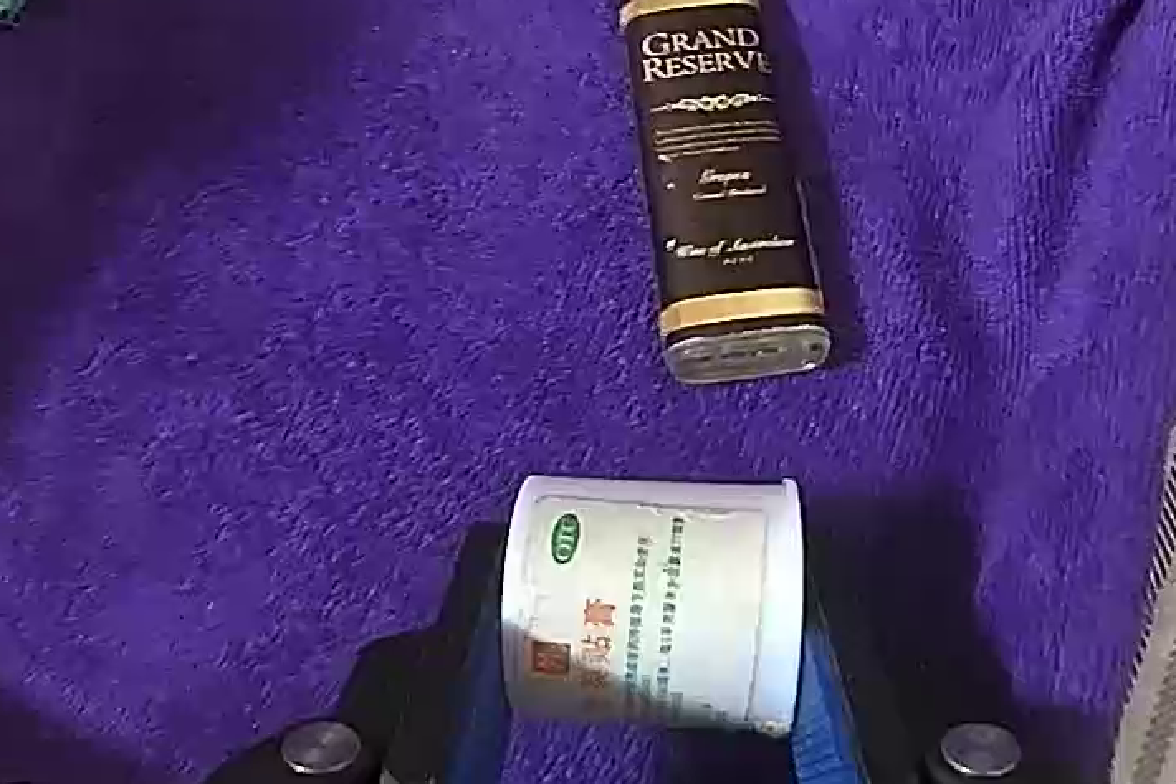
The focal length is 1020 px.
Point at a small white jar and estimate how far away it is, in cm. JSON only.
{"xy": [654, 602], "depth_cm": 10.2}
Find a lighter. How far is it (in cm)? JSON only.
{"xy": [720, 154], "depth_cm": 14.8}
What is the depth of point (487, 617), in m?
0.100
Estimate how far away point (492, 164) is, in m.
0.162
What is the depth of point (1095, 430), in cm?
10.8
